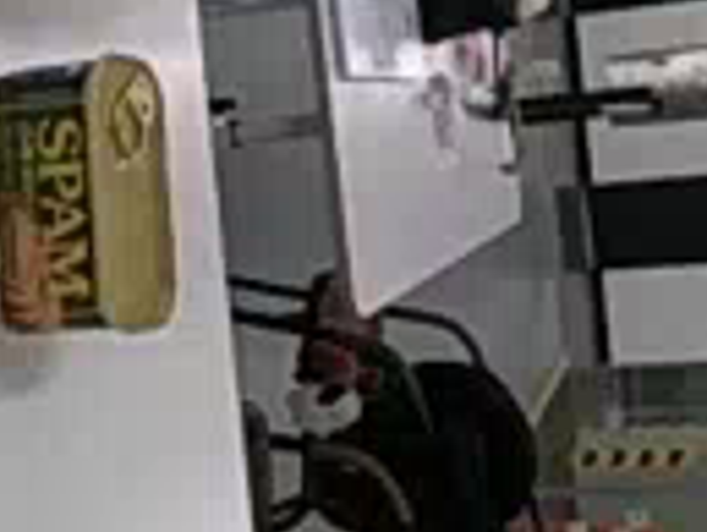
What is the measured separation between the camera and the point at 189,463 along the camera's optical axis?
0.58 meters

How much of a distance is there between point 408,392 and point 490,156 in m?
0.44

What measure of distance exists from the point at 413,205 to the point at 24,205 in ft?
3.63

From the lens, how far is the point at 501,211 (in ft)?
6.74

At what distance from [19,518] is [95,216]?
0.381ft

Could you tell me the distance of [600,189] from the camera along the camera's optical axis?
7.34m

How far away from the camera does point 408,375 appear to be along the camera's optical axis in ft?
5.86

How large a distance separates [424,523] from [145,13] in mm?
1337

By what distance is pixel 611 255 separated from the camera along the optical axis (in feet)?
24.28

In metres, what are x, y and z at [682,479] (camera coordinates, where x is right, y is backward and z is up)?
(1.881, -7.023, -1.210)

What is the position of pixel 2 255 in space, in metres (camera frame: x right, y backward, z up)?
(-0.124, -0.420, 0.004)

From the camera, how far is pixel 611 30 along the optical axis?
7173mm

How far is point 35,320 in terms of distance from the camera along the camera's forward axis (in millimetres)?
422

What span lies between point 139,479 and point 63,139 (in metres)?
0.18

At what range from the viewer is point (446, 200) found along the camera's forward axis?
1.68m

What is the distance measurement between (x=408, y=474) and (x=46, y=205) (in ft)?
4.67

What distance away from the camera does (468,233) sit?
1793mm

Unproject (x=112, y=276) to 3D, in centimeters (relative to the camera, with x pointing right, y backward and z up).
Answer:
(-8.5, -41.9, -0.3)
